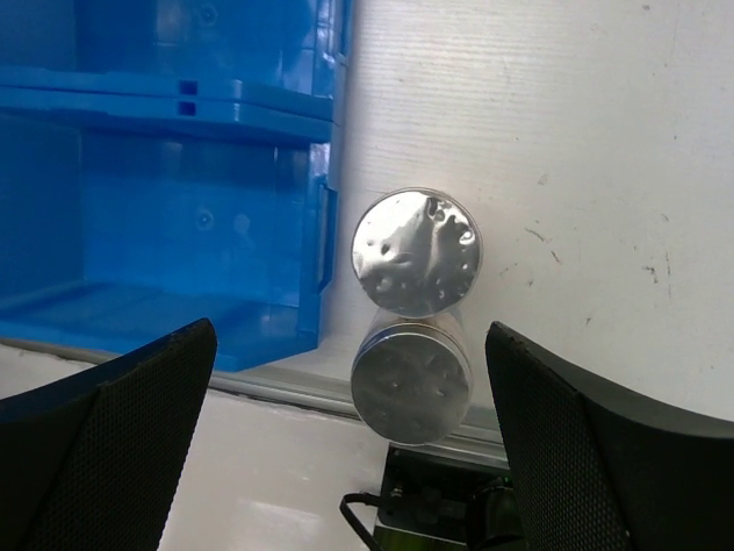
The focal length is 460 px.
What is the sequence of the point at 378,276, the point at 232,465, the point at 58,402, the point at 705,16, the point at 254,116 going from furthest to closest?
1. the point at 232,465
2. the point at 705,16
3. the point at 254,116
4. the point at 378,276
5. the point at 58,402

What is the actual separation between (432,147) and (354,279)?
116mm

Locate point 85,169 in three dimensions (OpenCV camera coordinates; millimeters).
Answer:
(-233, -88, 374)

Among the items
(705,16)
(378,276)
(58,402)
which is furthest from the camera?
(705,16)

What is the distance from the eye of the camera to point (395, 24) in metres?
0.32

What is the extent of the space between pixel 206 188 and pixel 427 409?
0.837 ft

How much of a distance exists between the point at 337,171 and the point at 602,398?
257 millimetres

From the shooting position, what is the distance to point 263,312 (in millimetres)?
352

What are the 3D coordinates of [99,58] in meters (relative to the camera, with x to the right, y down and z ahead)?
(-0.210, -0.170, 0.356)

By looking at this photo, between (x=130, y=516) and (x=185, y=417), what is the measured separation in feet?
0.10

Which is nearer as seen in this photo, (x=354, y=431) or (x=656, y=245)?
(x=656, y=245)

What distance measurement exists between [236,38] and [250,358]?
236 mm

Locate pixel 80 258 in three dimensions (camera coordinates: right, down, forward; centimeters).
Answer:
(-24.4, -1.4, 38.6)

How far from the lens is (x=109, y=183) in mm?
374

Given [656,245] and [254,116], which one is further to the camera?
[656,245]

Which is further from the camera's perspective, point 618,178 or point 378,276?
point 618,178

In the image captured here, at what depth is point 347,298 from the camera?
1.191 feet

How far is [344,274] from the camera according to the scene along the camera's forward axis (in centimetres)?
36.0

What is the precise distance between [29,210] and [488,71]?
34.6 cm

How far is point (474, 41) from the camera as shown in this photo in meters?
0.32

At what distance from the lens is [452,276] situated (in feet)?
0.65

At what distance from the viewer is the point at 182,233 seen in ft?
1.22

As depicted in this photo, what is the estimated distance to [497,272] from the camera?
34.1 cm
